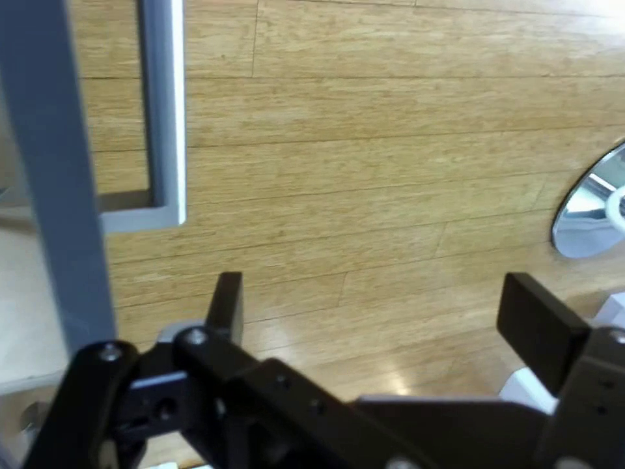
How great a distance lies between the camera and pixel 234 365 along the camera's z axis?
0.328ft

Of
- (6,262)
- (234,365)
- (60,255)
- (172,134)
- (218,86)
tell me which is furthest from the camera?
(218,86)

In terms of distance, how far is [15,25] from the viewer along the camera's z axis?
0.112 metres

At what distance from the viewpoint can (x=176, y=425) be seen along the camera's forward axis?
11.4cm

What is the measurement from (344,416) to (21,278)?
1.094 feet

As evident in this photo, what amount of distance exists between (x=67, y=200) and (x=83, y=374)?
7.1 centimetres

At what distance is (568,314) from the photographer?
130 mm

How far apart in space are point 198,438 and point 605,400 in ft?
0.274

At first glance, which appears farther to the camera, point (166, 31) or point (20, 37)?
point (166, 31)

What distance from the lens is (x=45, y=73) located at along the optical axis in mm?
122

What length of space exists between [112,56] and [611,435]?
86.7 centimetres

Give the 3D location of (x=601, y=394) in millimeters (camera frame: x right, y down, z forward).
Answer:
(53, 29, 92)

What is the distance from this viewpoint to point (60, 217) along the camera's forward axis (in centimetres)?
15.0

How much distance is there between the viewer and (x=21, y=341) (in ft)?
0.969

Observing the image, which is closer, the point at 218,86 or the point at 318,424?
the point at 318,424

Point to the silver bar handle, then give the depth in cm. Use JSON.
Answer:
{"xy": [177, 116], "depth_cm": 18.7}

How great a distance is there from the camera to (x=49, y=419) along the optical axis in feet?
0.269

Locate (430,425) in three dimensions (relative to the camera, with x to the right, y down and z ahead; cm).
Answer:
(2.2, 3.5, 9.0)
